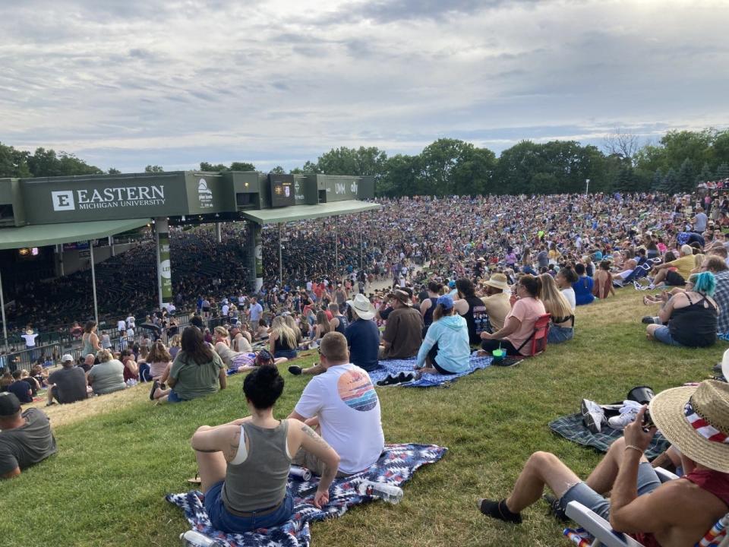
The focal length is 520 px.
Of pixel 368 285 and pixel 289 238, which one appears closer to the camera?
pixel 368 285

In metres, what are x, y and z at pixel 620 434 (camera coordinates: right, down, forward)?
(2.23, 1.40, 4.52)

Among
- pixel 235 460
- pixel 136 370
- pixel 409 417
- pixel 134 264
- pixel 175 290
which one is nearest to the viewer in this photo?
pixel 235 460

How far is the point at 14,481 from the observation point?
17.4 feet

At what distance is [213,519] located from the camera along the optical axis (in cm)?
350

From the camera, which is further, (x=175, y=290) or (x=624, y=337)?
(x=175, y=290)

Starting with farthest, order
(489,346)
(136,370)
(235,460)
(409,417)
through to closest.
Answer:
(136,370), (489,346), (409,417), (235,460)

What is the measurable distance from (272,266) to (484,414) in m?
29.6

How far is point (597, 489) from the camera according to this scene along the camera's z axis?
318 centimetres

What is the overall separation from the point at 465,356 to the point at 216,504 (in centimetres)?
412

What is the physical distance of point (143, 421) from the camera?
695 cm

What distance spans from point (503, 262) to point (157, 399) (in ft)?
65.2

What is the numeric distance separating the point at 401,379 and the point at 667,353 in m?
3.46

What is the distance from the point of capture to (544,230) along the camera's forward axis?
33.1 metres

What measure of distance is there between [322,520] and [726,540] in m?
2.46

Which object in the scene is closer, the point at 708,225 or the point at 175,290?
the point at 708,225

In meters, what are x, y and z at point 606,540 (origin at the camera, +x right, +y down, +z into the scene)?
(1.24, 1.37, 2.66)

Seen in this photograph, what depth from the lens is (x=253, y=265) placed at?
27359mm

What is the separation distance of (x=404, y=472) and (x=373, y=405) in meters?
0.61

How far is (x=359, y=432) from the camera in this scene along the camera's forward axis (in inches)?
164

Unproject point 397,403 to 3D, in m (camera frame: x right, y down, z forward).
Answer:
(0.39, 1.52, 6.08)

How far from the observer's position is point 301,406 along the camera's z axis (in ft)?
13.2

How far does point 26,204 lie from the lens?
20344 mm
